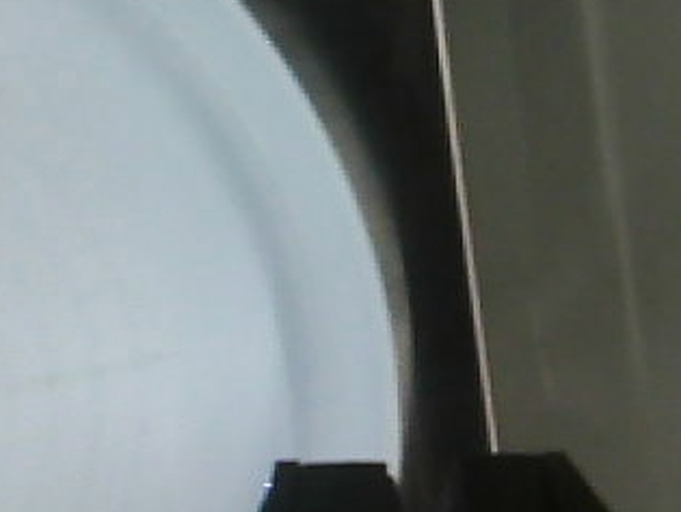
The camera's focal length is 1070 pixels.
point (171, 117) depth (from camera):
180 mm.
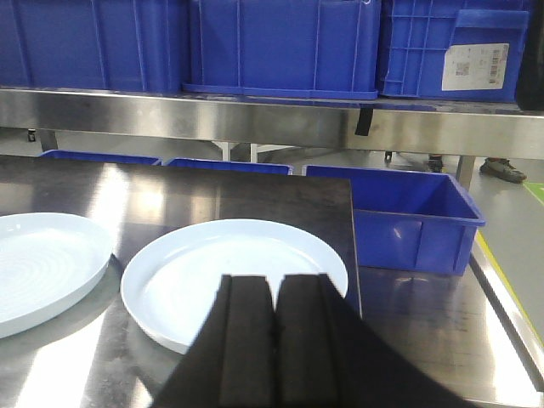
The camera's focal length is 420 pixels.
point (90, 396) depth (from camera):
261 mm.
